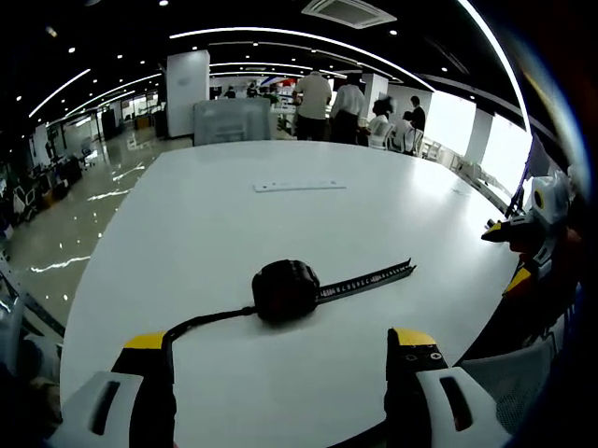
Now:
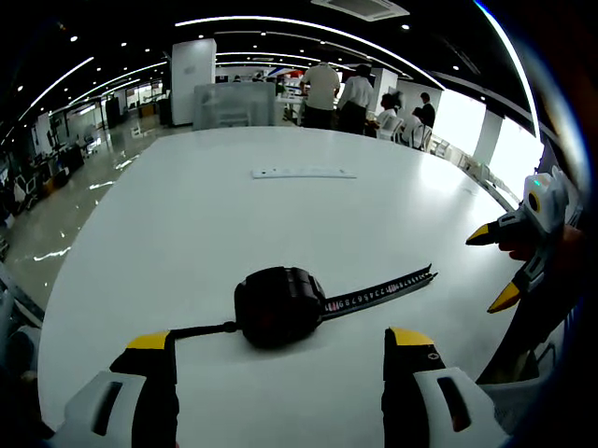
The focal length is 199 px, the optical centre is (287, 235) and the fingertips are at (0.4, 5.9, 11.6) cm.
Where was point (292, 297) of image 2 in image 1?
[296, 279]
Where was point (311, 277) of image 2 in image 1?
[308, 267]
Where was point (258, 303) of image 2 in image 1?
[271, 288]
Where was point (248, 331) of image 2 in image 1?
[262, 312]
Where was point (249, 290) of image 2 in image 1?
[263, 278]
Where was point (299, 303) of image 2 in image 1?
[301, 285]
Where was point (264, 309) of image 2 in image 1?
[276, 290]
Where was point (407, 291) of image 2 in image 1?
[389, 281]
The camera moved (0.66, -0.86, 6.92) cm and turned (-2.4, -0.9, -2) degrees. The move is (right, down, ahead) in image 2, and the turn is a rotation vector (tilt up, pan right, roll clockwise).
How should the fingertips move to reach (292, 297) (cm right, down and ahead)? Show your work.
In image 1: (296, 279)
Lens distortion: small
Without the rotation = (296, 279) rotated by (2.4, 0.9, 2) degrees = (298, 271)
Shift in y = 271 - 297 = -26 px
Pixels from centre = 271 - 235 = 36 px
Depth = (focal length × move down - pixels from centre × move ahead) / shift = (199 × (-0.86) - 36 × 6.92) / (-26) = (-171.14 - 249.12) / (-26) = -420.26 / (-26) = 16.2 cm
Right of the camera ≈ 0.4 cm
Down from the camera ≈ 5.2 cm
Offset = (right, down, depth) - fingertips = (0.4, 5.2, 16.2) - (0.4, 5.9, 11.6) = (0.0, -0.7, 4.6) cm
If I closed now, would that point be between the fingertips? no
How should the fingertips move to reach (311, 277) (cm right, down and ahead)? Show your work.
In image 1: (308, 267)
Lens distortion: small
Without the rotation = (308, 267) rotated by (2.4, 0.9, 2) degrees = (310, 259)
Shift in y = 259 - 277 = -18 px
Pixels from centre = 259 - 235 = 24 px
Depth = (focal length × move down - pixels from centre × move ahead) / shift = (199 × (-0.86) - 24 × 6.92) / (-18) = (-171.14 - 166.08) / (-18) = -337.22 / (-18) = 18.7 cm
Right of the camera = (x - centre x) × depth / focal length = (311 - 287) × 18.7 / 199 = 2.3 cm
Down from the camera = (y - centre y) × depth / focal length = (277 - 235) × 18.7 / 199 = 3.9 cm
Offset = (right, down, depth) - fingertips = (2.3, 3.9, 18.7) - (0.4, 5.9, 11.6) = (1.9, -2.0, 7.1) cm
If I closed now, would that point be between the fingertips? no
